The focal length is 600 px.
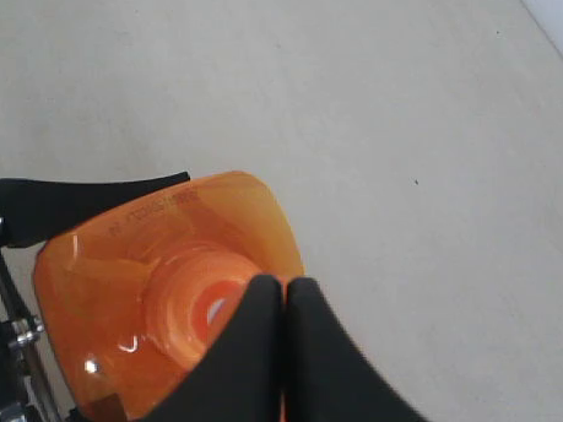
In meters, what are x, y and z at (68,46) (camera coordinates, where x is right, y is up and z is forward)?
(-0.144, 0.111, 0.404)

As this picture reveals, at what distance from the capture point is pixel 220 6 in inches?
17.24

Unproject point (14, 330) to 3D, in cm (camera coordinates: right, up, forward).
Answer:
(-8.0, -3.5, 18.6)

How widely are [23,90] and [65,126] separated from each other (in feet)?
0.120

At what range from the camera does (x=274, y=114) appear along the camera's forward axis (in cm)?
42.0

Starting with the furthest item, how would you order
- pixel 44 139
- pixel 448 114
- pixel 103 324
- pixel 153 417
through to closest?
pixel 448 114
pixel 44 139
pixel 103 324
pixel 153 417

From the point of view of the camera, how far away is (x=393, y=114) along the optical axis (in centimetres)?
44.0

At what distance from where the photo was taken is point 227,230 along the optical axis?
190mm

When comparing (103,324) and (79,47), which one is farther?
(79,47)

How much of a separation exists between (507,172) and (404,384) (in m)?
0.171

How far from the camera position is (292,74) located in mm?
432

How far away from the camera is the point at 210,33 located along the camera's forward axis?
16.88 inches

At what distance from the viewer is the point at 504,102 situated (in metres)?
0.460

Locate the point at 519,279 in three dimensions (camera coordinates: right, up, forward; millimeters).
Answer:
(163, -46, 420)

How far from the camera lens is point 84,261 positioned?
7.26 inches

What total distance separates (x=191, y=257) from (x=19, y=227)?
0.060 meters

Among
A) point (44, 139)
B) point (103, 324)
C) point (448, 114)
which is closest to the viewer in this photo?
point (103, 324)

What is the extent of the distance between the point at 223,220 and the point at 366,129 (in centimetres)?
26.1

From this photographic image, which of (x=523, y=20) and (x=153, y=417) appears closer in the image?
(x=153, y=417)

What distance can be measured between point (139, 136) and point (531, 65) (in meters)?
0.309

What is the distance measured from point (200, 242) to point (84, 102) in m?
0.249

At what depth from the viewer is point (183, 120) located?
1.327ft
